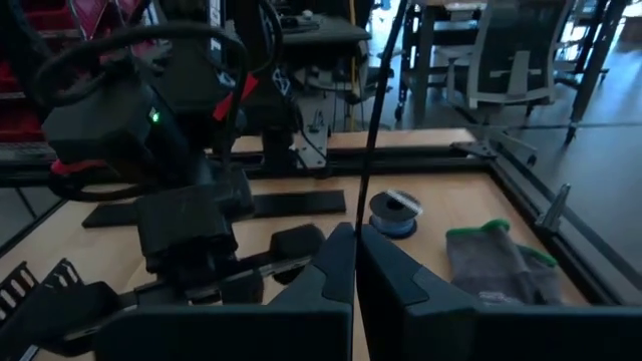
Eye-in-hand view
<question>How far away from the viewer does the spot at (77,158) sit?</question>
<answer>I'd estimate 19 cm.</answer>
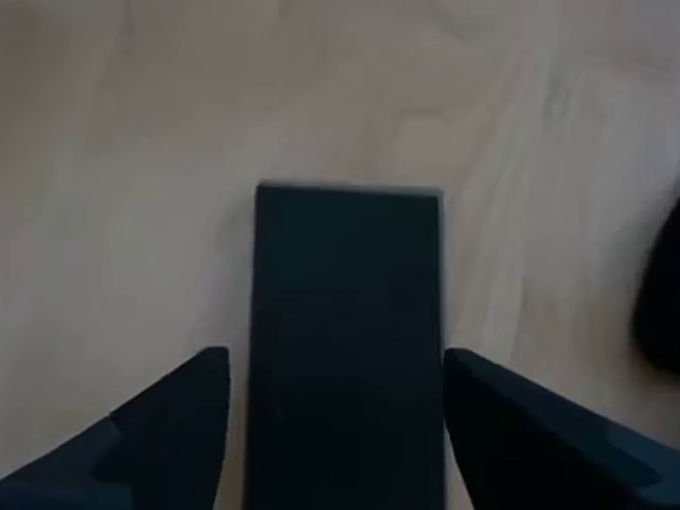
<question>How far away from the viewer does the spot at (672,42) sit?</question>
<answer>I'd estimate 20 cm.</answer>
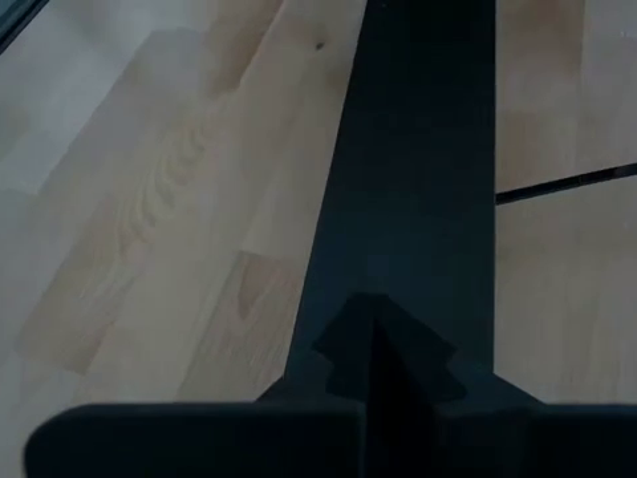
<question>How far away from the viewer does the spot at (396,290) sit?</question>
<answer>I'd estimate 12 cm.</answer>
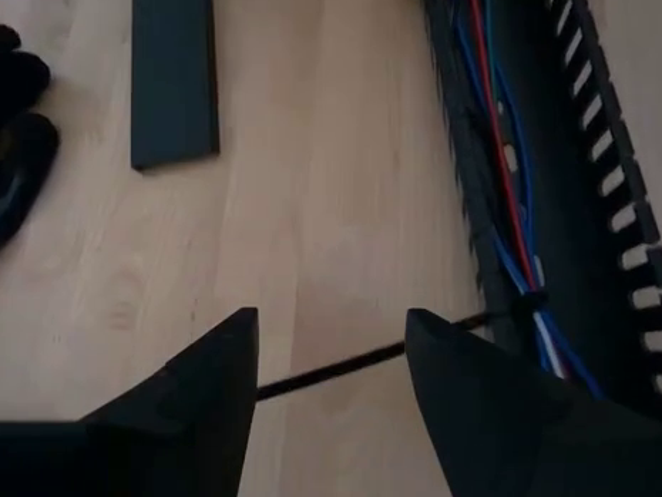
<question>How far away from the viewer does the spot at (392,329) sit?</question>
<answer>I'd estimate 20 cm.</answer>
